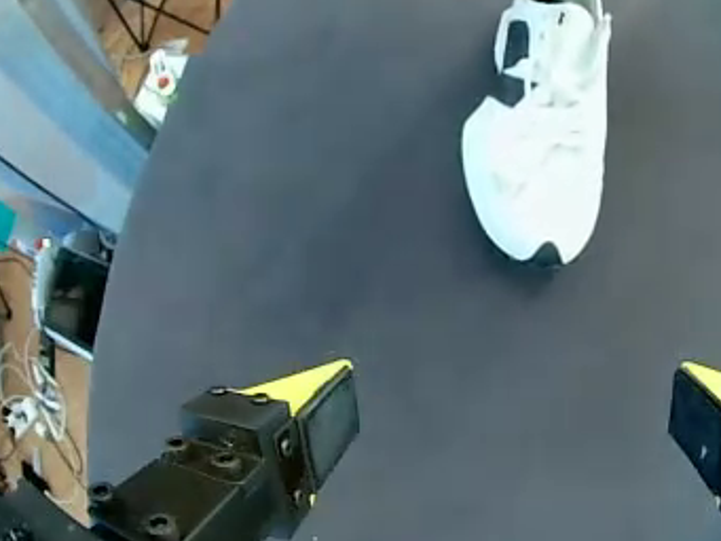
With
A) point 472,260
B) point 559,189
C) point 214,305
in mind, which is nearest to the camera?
point 559,189

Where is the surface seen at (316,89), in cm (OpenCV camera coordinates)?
(-5.1, -16.9, 40.8)

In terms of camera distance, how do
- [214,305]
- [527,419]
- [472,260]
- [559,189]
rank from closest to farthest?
[559,189] < [527,419] < [472,260] < [214,305]

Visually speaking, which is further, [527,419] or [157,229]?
[157,229]

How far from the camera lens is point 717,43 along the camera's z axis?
34.4 centimetres

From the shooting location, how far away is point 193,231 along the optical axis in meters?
0.396

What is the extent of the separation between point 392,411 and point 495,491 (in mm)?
101

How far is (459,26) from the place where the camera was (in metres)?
0.400

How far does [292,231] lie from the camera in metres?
0.378

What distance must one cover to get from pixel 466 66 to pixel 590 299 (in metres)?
0.247

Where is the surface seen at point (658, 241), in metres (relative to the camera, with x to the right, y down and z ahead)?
(0.251, -0.020, 0.317)

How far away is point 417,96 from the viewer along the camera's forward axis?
387 millimetres

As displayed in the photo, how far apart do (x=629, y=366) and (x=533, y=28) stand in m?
0.286

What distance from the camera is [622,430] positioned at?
29.3cm

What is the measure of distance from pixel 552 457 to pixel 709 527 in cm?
17.1

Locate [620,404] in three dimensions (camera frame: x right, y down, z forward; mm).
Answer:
(195, 114, 298)

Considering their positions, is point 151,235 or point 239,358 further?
point 151,235

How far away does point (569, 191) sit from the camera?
0.281 metres

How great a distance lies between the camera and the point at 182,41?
145.2 cm

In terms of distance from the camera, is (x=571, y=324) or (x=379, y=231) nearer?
(x=571, y=324)

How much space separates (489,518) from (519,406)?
0.096 meters

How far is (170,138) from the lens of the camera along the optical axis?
42.7cm

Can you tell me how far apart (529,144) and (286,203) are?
0.210 meters
